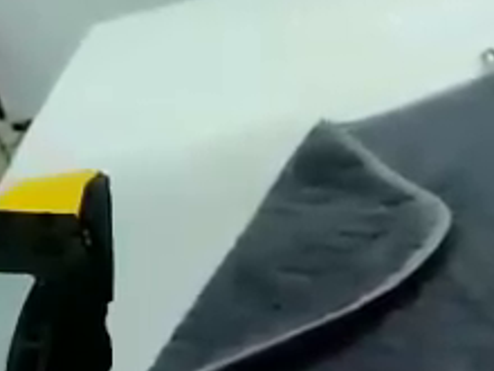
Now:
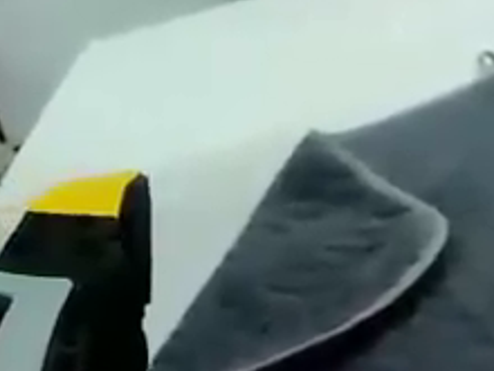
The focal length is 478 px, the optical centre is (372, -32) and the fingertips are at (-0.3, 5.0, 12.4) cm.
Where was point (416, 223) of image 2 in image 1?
[420, 212]
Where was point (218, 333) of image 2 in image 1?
[233, 311]
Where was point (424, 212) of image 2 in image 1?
[428, 202]
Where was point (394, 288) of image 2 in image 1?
[398, 273]
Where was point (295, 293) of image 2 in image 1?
[306, 274]
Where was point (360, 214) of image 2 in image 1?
[367, 202]
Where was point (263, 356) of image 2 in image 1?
[276, 333]
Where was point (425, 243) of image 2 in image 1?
[428, 232]
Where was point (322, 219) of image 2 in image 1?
[331, 205]
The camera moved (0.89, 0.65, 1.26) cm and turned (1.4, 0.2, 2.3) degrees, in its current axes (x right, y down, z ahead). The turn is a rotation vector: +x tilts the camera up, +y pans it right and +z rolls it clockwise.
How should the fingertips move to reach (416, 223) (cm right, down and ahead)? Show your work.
Same point in image 1: (420, 212)
Lens distortion: too large to triangulate
Depth ≈ 22.3 cm
Right of the camera ≈ 2.3 cm
Down from the camera ≈ 13.3 cm
Offset = (right, down, depth) - fingertips = (2.3, 13.3, 22.3) - (-0.3, 5.0, 12.4) = (2.6, 8.3, 9.9) cm
Between the fingers? no
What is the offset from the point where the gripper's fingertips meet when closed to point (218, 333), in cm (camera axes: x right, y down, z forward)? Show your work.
Same point in image 1: (233, 311)
Lens distortion: too large to triangulate
Depth ≈ 16.0 cm
Right of the camera ≈ -6.9 cm
Down from the camera ≈ 16.5 cm
Offset = (right, down, depth) - fingertips = (-6.9, 16.5, 16.0) - (-0.3, 5.0, 12.4) = (-6.6, 11.5, 3.6) cm
Between the fingers? no
